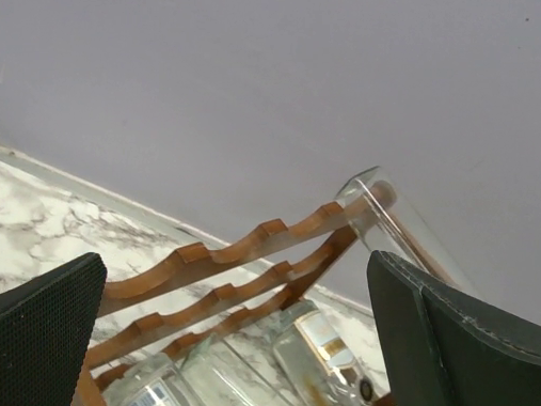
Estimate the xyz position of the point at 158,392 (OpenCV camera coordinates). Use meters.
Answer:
(-0.110, 0.185, 0.446)

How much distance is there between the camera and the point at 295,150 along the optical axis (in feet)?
2.108

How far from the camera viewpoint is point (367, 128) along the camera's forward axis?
0.611 meters

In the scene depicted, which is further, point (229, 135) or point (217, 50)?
point (229, 135)

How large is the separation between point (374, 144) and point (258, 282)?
0.243 meters

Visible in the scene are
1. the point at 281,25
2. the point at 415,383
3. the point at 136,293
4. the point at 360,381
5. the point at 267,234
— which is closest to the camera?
the point at 415,383

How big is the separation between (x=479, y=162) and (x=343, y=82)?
220 mm

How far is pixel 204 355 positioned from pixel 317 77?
38.0 centimetres

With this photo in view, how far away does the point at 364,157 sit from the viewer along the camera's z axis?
63.9 centimetres

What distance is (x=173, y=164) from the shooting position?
675mm

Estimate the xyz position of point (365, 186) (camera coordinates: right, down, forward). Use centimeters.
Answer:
(10.3, -1.8, 50.4)

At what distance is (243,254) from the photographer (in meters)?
0.407

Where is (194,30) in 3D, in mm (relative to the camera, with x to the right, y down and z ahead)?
(-91, -207, 550)

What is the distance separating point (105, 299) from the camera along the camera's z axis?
0.311 metres

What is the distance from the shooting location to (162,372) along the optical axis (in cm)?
46.6

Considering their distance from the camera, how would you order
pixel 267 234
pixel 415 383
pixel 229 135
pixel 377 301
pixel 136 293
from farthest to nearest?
pixel 229 135 → pixel 267 234 → pixel 136 293 → pixel 377 301 → pixel 415 383

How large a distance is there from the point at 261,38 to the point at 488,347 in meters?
0.522

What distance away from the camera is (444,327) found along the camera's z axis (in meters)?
0.095

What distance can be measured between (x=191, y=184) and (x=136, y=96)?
6.05 inches

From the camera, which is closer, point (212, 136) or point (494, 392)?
point (494, 392)

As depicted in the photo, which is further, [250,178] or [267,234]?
[250,178]

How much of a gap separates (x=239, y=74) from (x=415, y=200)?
0.311 metres

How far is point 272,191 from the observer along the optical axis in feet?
2.268
